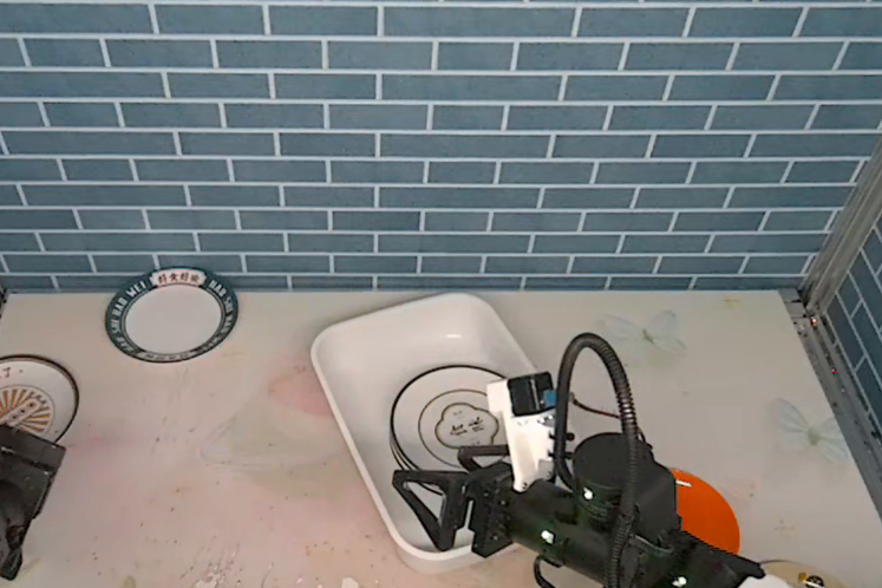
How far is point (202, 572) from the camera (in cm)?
97.1
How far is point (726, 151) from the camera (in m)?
1.107
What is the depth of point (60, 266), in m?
1.269
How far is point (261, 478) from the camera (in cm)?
105.9
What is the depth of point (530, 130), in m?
1.076
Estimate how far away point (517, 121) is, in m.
1.069
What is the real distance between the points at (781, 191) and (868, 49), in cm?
20.4
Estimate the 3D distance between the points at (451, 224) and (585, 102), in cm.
24.3
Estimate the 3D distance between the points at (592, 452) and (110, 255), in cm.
84.4
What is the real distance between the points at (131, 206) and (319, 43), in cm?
35.6
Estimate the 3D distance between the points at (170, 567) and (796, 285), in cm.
97.6
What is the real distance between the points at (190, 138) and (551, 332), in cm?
54.7
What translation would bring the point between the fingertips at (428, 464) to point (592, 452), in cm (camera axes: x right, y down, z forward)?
10.9, -2.5, -15.6
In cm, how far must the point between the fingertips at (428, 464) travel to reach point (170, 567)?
36.3
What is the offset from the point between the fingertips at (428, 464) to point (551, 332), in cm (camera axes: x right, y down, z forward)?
20.0, -13.9, 42.5
